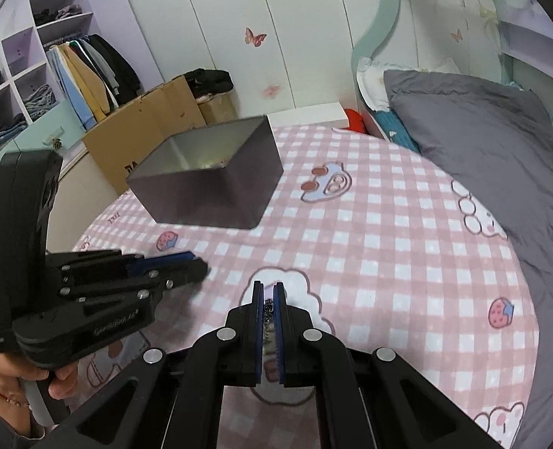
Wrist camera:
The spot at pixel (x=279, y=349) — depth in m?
0.078 metres.
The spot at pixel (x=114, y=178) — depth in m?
0.880 metres.
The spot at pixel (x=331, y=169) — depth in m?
0.238 metres.
